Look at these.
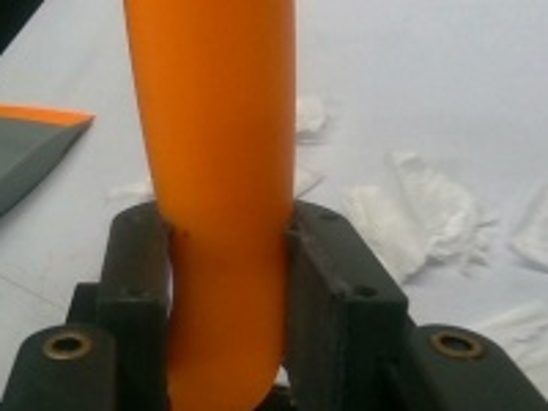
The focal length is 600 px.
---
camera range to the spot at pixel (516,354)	0.196 m
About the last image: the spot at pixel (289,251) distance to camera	0.098 m
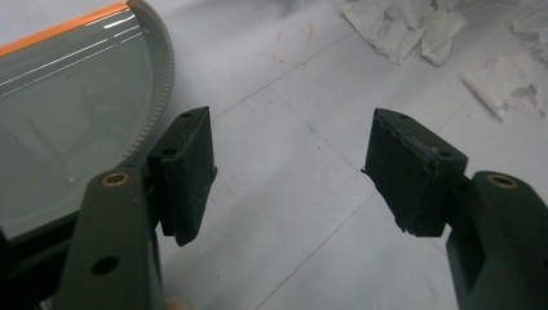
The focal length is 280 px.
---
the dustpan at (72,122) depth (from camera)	0.160 m
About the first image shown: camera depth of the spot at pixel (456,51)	0.292 m
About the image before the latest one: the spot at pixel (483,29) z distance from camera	0.294 m
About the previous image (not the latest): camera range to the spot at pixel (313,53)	0.338 m
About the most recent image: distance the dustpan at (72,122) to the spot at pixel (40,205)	0.049 m
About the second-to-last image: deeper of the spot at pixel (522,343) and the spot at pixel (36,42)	the spot at pixel (36,42)
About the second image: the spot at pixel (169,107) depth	0.169 m
